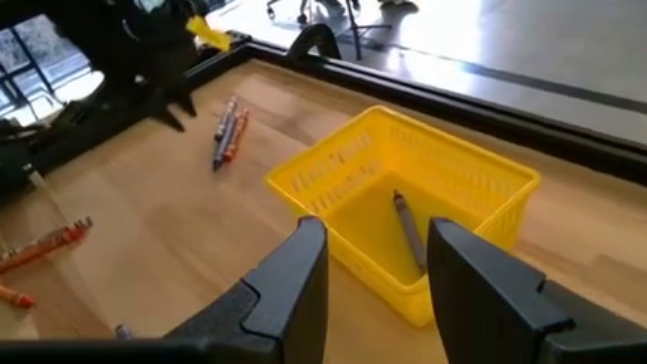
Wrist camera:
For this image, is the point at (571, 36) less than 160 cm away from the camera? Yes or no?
No.
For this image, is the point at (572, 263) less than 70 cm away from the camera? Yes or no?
Yes.
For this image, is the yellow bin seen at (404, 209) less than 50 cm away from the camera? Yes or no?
Yes.
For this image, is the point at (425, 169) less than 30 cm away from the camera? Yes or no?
No.
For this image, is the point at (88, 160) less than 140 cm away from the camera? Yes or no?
Yes.
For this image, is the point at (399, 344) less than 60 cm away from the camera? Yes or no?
Yes.
